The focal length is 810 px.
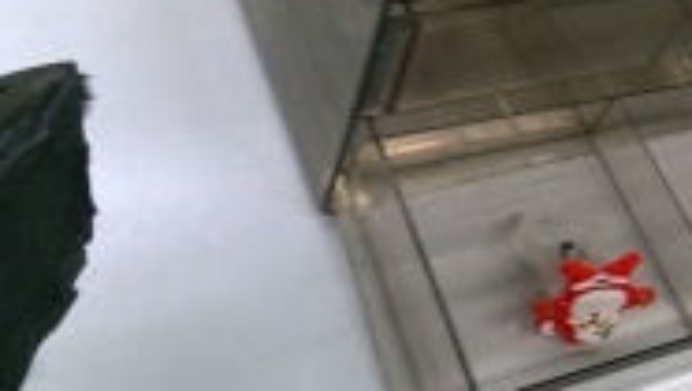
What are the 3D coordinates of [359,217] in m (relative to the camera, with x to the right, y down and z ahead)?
(0.003, 0.005, 0.191)

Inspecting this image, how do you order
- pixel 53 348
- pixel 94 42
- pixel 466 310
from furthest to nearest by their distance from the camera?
pixel 94 42
pixel 466 310
pixel 53 348

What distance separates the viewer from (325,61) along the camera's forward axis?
0.17m

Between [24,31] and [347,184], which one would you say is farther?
[24,31]

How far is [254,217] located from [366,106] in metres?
0.05

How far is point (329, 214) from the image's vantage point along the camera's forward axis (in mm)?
197

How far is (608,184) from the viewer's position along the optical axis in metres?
0.22

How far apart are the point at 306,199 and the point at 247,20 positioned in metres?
0.06

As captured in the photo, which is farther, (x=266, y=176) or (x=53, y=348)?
(x=266, y=176)

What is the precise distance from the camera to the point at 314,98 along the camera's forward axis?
7.15 inches

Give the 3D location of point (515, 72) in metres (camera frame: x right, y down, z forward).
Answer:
(0.037, -0.027, 0.174)

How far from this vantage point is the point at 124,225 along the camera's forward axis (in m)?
0.19

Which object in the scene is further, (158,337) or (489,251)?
(489,251)

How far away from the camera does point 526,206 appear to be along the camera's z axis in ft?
0.68

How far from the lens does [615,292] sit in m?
0.18

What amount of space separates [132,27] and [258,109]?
43mm

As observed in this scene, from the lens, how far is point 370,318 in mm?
186

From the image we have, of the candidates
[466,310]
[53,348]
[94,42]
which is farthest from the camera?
[94,42]

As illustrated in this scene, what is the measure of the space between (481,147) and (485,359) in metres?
0.06

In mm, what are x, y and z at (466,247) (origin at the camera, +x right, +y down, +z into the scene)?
(29, 12, 199)

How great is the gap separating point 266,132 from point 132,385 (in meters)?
0.07

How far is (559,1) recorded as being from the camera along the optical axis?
6.12 inches

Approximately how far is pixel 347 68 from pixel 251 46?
2.69 inches
